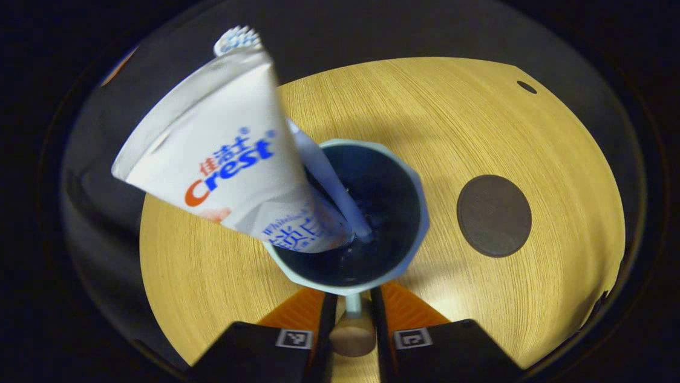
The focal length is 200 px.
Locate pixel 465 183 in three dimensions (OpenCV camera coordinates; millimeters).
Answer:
(167, -15, 220)

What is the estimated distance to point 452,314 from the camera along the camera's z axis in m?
0.15

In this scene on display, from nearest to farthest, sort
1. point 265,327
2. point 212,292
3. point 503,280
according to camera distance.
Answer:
point 265,327
point 503,280
point 212,292

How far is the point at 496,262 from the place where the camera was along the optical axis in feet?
0.55

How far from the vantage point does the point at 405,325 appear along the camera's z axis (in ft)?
0.21

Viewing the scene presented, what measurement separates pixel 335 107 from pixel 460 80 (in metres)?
0.27

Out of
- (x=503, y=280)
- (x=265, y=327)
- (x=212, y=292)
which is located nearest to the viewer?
(x=265, y=327)

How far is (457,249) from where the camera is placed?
7.43 inches

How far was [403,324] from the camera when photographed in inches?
2.60

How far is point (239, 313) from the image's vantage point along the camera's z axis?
0.702 ft

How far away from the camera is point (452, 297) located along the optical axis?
166 millimetres

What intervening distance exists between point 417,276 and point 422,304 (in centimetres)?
12.0

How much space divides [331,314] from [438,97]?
372 mm

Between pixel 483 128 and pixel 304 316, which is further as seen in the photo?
pixel 483 128

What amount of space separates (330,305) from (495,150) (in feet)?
1.04

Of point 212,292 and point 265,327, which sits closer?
point 265,327

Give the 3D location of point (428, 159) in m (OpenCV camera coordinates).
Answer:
(0.120, -0.051, 0.244)

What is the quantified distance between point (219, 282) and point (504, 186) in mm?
468

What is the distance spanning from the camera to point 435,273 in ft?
0.60

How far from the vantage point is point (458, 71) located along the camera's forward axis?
0.960 feet

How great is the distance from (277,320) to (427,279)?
0.18 meters

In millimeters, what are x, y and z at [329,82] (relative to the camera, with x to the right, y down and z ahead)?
(-25, -253, 338)

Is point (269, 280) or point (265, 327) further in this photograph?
point (269, 280)
